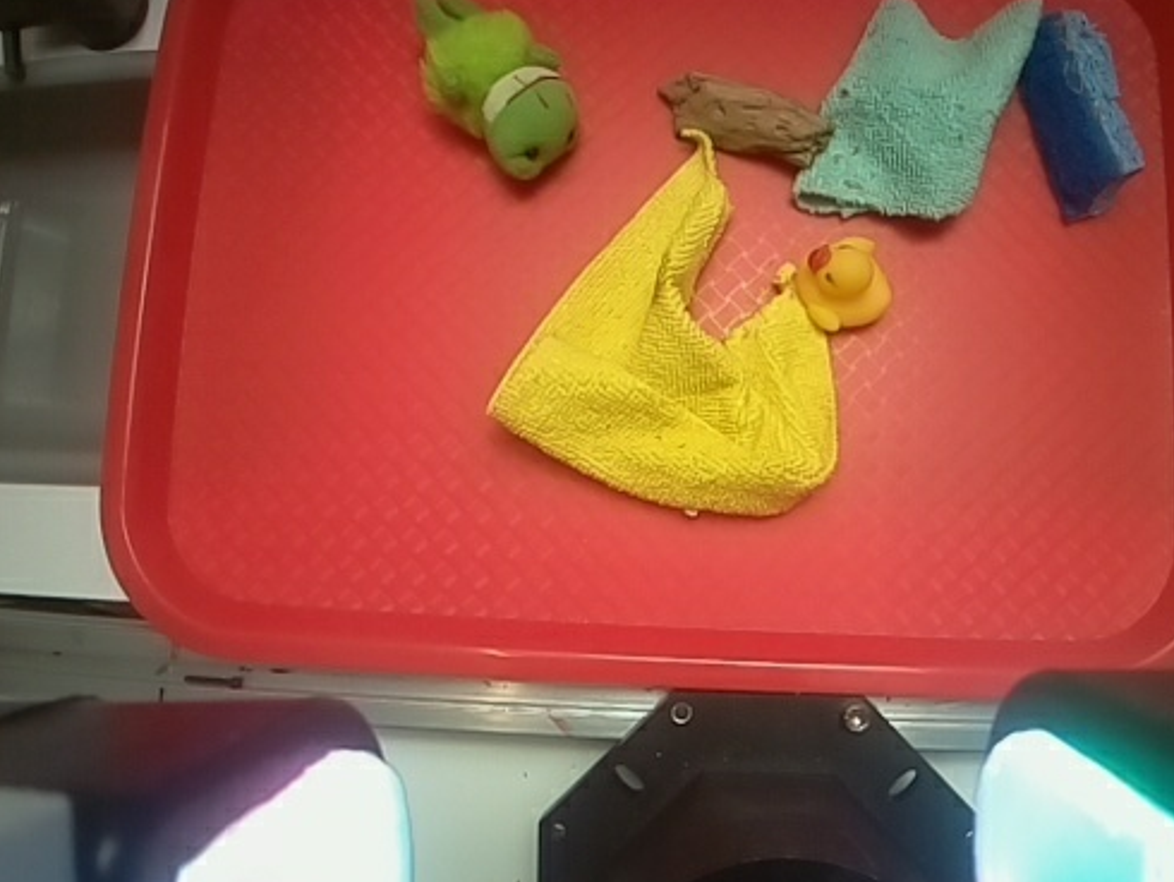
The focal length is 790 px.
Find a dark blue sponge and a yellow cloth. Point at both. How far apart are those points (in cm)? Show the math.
Dark blue sponge: pixel (1079, 106), depth ≈ 29.1 cm
Yellow cloth: pixel (669, 375), depth ≈ 29.1 cm
Gap in the image plane ≈ 18.7 cm
Depth gap = 29.1 - 29.1 = 0.0 cm
Distance = √(gap in the image plane² + depth gap²) = √(18.7² + 0.0²) = 18.7 cm
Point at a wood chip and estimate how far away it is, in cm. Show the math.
Pixel: (746, 111)
Edge pixels: (662, 99), (824, 140)
Span in pixels = √((824 - 662)² + (140 - 99)²) = 167 px
True span ≈ 6.6 cm
Distance = focal length · true span / span in pixels = 790 · 6.6 / 167 = 31.2 cm
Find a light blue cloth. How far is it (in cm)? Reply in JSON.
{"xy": [926, 101], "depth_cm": 29.9}
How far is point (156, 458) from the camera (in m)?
0.296
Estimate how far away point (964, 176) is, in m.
0.297
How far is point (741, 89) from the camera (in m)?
0.303
